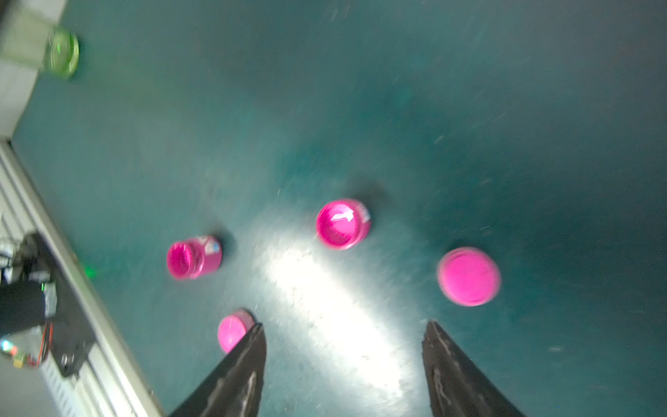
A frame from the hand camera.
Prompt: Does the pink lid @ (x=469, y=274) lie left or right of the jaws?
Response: right

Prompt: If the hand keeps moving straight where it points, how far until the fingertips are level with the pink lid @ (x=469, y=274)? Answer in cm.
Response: 5.5

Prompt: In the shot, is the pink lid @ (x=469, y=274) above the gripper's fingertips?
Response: yes

